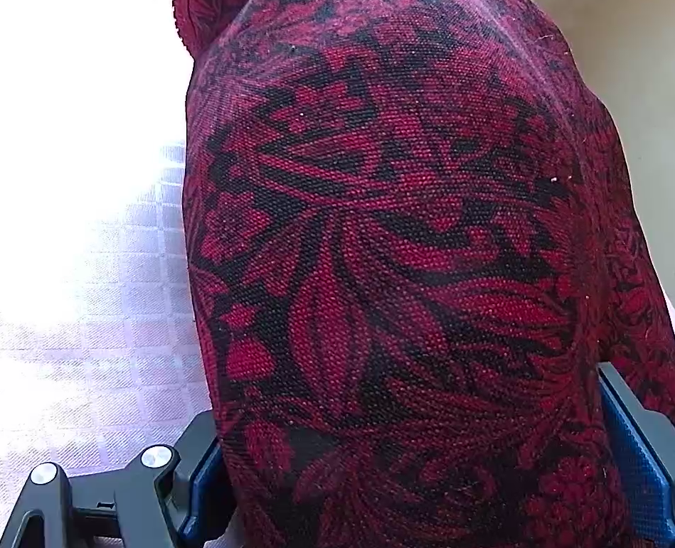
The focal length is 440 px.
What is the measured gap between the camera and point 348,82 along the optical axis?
87 mm

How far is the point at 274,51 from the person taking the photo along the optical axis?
0.098 metres

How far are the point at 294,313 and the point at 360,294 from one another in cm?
1.3

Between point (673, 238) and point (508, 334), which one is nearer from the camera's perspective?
point (508, 334)

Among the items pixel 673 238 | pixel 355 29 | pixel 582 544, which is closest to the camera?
pixel 582 544

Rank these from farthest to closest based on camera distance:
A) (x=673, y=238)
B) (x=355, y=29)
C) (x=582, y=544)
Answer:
1. (x=673, y=238)
2. (x=355, y=29)
3. (x=582, y=544)

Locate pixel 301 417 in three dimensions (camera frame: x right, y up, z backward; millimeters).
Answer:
(-7, -26, -76)

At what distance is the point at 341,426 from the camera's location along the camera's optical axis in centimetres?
7.4

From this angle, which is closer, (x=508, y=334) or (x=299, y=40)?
(x=508, y=334)

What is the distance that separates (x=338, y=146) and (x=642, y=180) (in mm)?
1363

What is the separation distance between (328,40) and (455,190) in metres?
0.048

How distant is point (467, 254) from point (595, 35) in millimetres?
1551

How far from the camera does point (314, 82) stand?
0.089m

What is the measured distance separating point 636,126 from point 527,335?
1.401 meters

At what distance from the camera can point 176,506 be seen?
7.5 cm

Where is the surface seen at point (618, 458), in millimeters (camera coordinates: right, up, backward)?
(63, -45, -79)

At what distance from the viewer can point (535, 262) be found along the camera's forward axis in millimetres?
78

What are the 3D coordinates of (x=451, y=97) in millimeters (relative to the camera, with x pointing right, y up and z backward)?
(23, 37, -84)

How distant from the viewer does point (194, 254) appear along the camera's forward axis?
3.93 inches

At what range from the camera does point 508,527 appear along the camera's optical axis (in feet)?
0.228

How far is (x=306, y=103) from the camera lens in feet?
0.288

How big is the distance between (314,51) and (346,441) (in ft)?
0.272

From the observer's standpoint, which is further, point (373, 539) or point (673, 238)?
point (673, 238)
